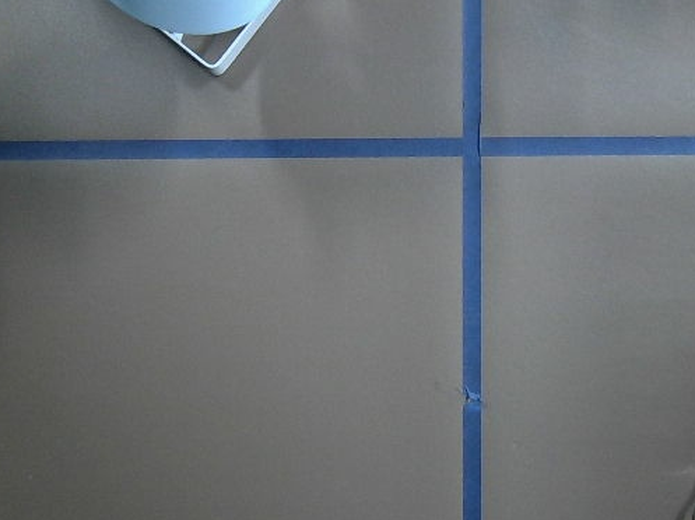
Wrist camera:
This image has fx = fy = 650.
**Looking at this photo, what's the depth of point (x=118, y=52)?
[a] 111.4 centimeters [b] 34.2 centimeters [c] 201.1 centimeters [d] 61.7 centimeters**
[b]

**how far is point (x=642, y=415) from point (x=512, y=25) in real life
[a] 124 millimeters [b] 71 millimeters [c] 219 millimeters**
[c]

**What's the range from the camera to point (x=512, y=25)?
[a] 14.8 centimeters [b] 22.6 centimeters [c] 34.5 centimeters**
[c]

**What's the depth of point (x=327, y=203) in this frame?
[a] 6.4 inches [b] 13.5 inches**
[b]

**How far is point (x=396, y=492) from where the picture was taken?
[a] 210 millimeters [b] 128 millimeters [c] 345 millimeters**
[c]

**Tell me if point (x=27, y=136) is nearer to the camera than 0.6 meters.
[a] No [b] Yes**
[b]

